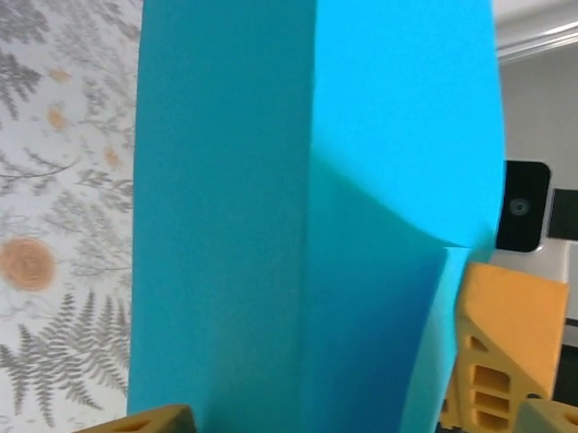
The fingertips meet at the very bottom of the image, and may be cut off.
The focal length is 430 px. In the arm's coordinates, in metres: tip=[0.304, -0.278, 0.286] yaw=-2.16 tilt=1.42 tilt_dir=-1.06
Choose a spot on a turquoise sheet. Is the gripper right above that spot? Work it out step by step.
Turquoise sheet: at (320, 168)
Where the gripper would land: left of the image
Gap right in the image ≈ -0.046 m (measured in the arm's xy plane; from this camera angle, the point appears right of the landing spot)
Gap up in the image ≈ 0.028 m
Image right, in the arm's axes = (cos(yaw), sin(yaw)) = (cos(-2.16), sin(-2.16)) = (-0.556, -0.831)
Image up, in the arm's axes = (-sin(yaw), cos(yaw)) = (0.831, -0.556)
Move = gap right · image right + gap up · image up = -0.046 · (-0.556, -0.831) + 0.028 · (0.831, -0.556) = (0.049, 0.023) m
Target = tip + move = (0.304, -0.278) + (0.049, 0.023) = (0.353, -0.255) m
Distance to move = √(0.049² + 0.023²) = 0.054 m
Lined up (within 0.02 m)? 0.054 ≥ 0.02, so no
